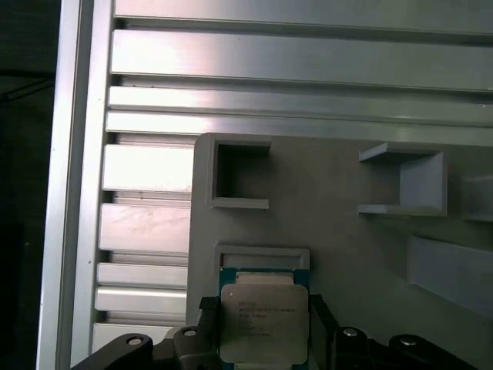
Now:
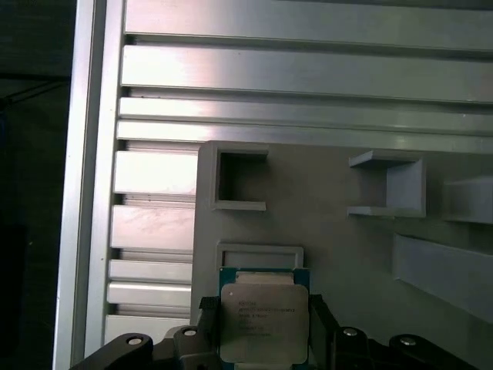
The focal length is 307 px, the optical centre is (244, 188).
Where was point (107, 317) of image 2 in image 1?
[95, 325]
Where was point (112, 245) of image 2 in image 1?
[100, 247]
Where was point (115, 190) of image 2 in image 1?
[104, 187]
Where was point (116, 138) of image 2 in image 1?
[105, 130]
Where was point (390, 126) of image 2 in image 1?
[403, 117]
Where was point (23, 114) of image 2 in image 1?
[20, 112]
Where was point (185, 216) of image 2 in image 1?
[180, 215]
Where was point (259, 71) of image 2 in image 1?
[260, 57]
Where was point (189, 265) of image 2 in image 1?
[185, 269]
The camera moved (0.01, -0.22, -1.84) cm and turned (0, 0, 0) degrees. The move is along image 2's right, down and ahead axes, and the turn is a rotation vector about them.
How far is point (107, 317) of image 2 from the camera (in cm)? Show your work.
Same point in image 1: (95, 325)
Lens distortion: small
Corrected for the turn = (95, 325) rotated by (0, 0, 0) degrees = (95, 325)
Disparity in x = 95 - 107 = -12 px
Pixels from centre = 95 - 244 = -149 px
Depth = (focal length * move right - pixels from centre * move ahead) / disparity = (307 * 0.01 - (-149) * (-1.84)) / (-12) = (3.07 - 274.16) / (-12) = -271.09 / (-12) = 22.6 cm
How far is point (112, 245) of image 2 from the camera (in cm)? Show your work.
Same point in image 1: (100, 247)
Lens distortion: small
Corrected for the turn = (100, 247) rotated by (0, 0, 0) degrees = (100, 247)
Disparity in x = 100 - 112 = -12 px
Pixels from centre = 100 - 244 = -144 px
Depth = (focal length * move right - pixels from centre * move ahead) / disparity = (307 * 0.01 - (-144) * (-1.84)) / (-12) = (3.07 - 264.96) / (-12) = -261.89 / (-12) = 21.8 cm
